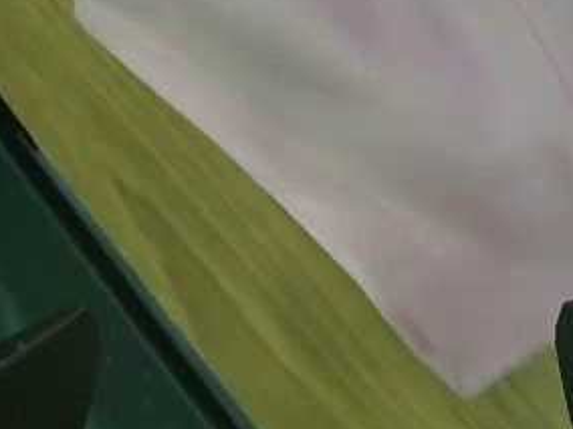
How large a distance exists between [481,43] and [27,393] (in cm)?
11.4

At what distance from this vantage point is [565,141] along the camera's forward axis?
6.57 inches

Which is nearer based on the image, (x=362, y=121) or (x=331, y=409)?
(x=362, y=121)

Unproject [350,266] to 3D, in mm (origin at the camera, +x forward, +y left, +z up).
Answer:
(205, -17, -14)

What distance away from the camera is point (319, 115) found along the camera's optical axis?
0.643 feet

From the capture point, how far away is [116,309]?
0.839 feet

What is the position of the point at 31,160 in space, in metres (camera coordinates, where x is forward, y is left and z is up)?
(0.262, 0.081, 0.018)

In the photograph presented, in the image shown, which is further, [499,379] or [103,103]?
[103,103]

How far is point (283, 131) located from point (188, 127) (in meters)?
0.030

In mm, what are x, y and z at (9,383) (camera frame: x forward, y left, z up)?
(115, 39, -24)

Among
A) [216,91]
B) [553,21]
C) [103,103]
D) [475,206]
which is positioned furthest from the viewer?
[103,103]

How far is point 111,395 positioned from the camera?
0.269 m

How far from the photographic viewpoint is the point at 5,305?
0.282m

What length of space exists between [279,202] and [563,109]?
0.257ft

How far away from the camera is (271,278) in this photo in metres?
0.220

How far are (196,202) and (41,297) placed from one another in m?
0.078

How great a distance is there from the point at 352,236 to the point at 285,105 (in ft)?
0.122

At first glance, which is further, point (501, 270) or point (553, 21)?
point (501, 270)

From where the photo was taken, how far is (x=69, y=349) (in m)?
0.137

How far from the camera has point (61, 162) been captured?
248 millimetres

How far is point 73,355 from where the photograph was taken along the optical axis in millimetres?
140

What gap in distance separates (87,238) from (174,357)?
46 millimetres

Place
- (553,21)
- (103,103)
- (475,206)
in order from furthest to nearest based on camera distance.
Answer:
(103,103) → (475,206) → (553,21)
